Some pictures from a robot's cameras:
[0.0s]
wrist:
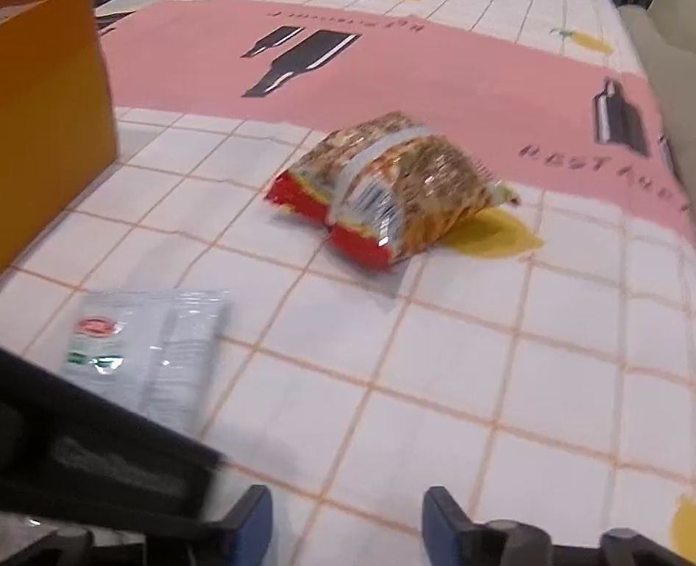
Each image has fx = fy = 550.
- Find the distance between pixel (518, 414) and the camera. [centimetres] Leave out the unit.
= 19.4
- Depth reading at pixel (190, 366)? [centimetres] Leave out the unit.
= 20.6
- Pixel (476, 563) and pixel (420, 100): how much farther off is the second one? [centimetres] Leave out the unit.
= 29.4
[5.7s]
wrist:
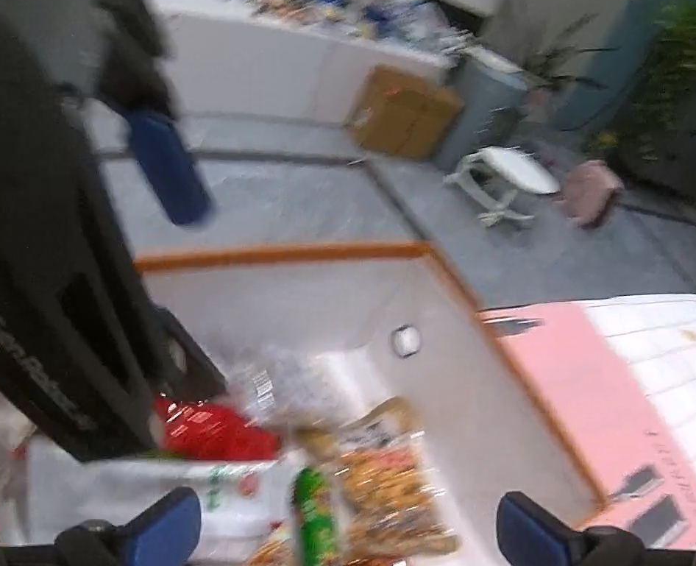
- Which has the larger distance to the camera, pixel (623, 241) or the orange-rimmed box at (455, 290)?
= pixel (623, 241)
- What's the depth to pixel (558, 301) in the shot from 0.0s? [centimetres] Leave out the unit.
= 23.9
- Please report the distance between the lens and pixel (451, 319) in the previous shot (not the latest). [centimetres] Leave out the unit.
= 22.8
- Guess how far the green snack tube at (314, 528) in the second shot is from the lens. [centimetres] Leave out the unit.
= 28.1
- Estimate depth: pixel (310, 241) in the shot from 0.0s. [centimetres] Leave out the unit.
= 26.1
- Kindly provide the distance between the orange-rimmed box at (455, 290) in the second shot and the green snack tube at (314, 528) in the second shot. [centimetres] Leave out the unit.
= 17.3
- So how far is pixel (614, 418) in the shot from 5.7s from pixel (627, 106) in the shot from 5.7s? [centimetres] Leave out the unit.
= 274.4
